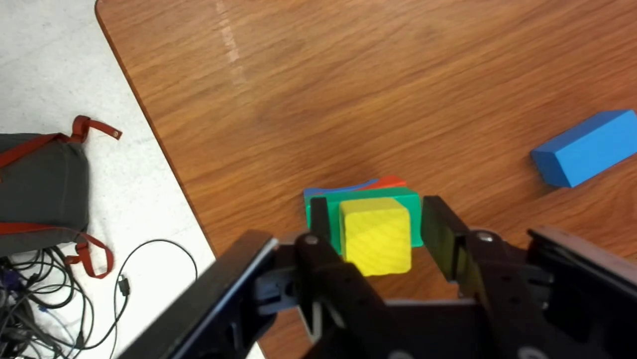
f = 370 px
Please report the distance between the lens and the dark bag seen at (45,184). 34.7 inches.
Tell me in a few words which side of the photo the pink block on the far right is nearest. That block is blue, not pink.
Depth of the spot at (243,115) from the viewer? 10.6 inches.
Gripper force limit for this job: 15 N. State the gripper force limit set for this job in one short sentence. The gripper force limit is 15 N.
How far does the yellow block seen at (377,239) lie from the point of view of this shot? 6.1 inches.
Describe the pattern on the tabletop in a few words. Streaky brown wood grain
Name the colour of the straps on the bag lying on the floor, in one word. Red
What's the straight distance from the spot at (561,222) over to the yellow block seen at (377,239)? 8.2 inches.
